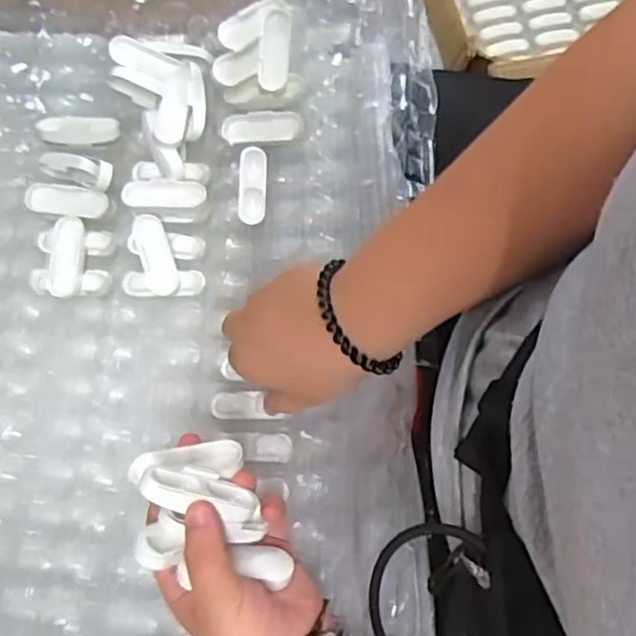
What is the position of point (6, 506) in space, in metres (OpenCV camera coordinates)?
(-0.225, 0.136, 0.486)

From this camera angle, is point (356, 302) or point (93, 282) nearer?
point (356, 302)

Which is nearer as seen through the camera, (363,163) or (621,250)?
(621,250)

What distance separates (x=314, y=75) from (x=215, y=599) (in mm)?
397

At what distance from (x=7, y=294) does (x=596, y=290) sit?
45.5 centimetres

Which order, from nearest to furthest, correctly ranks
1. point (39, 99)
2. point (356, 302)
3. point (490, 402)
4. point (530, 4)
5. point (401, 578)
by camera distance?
point (490, 402) → point (356, 302) → point (401, 578) → point (39, 99) → point (530, 4)

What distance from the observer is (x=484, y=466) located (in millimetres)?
348

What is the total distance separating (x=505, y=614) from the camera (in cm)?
32.2

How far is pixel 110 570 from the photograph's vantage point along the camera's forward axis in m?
0.462

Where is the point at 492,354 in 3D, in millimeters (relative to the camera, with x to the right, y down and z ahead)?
(94, 20, 364)

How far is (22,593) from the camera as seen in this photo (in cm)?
46.0

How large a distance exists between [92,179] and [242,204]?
119 millimetres

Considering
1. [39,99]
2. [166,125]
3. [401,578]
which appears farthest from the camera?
[39,99]

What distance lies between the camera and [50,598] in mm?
456

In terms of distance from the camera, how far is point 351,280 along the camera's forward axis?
0.384 metres

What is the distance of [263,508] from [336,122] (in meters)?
0.308

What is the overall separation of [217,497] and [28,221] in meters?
0.310

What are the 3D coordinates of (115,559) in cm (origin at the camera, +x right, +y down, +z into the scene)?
(-14.0, 16.7, 46.5)

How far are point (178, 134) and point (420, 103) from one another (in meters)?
0.187

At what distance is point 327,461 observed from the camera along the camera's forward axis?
1.530 ft

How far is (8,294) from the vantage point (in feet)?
1.749

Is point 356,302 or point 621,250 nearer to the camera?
point 621,250

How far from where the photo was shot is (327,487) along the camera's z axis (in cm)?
45.9
